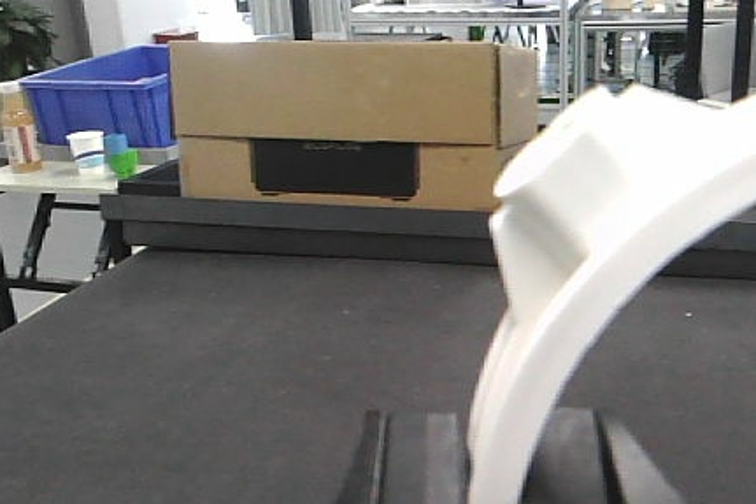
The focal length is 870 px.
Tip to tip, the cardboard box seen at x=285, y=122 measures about 49 cm.
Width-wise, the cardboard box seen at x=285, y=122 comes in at 21 cm.
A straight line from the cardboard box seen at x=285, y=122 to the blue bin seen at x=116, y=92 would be 84 cm long.
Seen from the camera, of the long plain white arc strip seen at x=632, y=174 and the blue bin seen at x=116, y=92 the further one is the blue bin.
